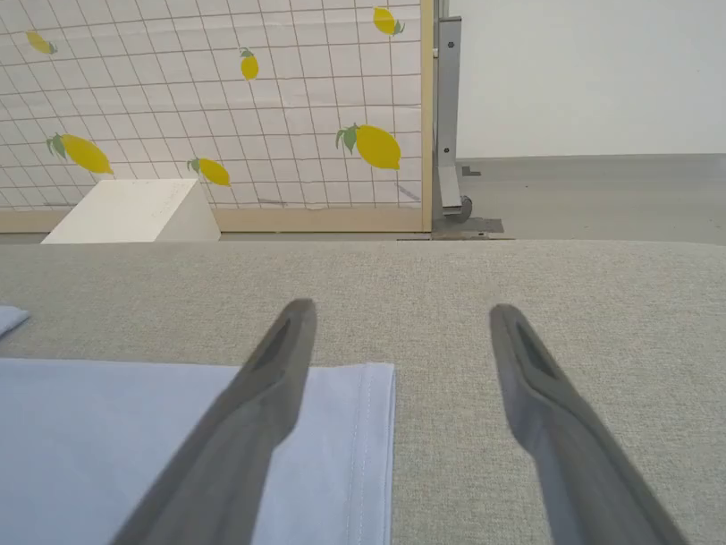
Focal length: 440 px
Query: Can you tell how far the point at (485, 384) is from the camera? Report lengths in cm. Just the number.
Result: 26.2
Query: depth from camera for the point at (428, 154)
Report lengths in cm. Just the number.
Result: 82.9
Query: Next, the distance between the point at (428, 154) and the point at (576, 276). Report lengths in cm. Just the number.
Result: 54.8
